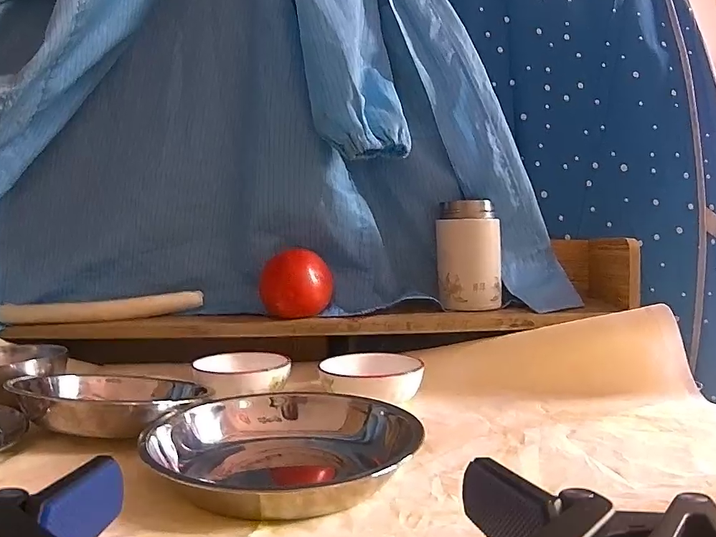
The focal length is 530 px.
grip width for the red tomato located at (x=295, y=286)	7.1 cm.
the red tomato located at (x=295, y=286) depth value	49.8 cm.
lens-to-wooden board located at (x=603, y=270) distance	50.4 cm.
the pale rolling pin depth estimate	55.4 cm.
